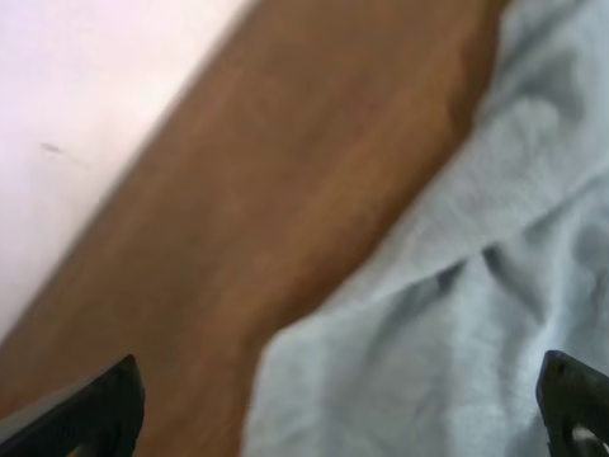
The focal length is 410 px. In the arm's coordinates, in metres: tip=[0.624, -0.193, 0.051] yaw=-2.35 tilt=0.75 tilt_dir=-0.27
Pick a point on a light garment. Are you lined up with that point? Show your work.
Light garment: pixel (566, 246)
Spot straight below the gripper: (400, 353)
Error right in the picture ≈ 0.053 m
Error up in the picture ≈ 0.034 m
Picture right, in the arm's axes = (cos(yaw), sin(yaw)) = (cos(-2.35), sin(-2.35)) = (-0.703, -0.711)
Picture up, in the arm's axes = (-sin(yaw), cos(yaw)) = (0.711, -0.703)
Move = error right × picture right + error up × picture up = 0.053 × (-0.703, -0.711) + 0.034 × (0.711, -0.703) = (-0.013, -0.062) m
Goal = tip + move = (0.624, -0.193) + (-0.013, -0.062) = (0.611, -0.255) m
Length of the move = √((-0.013)² + (-0.062)²) = 0.063 m
Lined up (within 0.02 m)? 0.063 ≥ 0.02, so no
